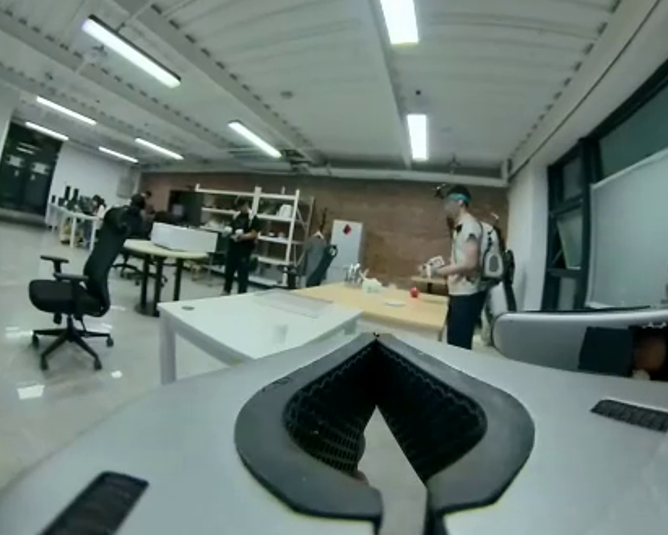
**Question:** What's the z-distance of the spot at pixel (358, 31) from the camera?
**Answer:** Relative to the camera, the spot at pixel (358, 31) sits at a depth of 141 cm.

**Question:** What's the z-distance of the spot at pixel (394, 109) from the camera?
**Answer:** Relative to the camera, the spot at pixel (394, 109) sits at a depth of 225 cm.

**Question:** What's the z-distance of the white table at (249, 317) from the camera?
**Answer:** Relative to the camera, the white table at (249, 317) sits at a depth of 101 cm.

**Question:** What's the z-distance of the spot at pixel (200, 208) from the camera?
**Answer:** Relative to the camera, the spot at pixel (200, 208) sits at a depth of 442 cm.

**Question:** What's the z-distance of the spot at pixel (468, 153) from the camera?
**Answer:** Relative to the camera, the spot at pixel (468, 153) sits at a depth of 336 cm.

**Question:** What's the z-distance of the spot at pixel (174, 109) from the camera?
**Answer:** Relative to the camera, the spot at pixel (174, 109) sits at a depth of 328 cm.

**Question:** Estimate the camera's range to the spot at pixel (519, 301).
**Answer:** The camera sees the spot at pixel (519, 301) at a depth of 295 cm.

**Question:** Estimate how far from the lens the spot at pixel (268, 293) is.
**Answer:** The depth of the spot at pixel (268, 293) is 140 cm.

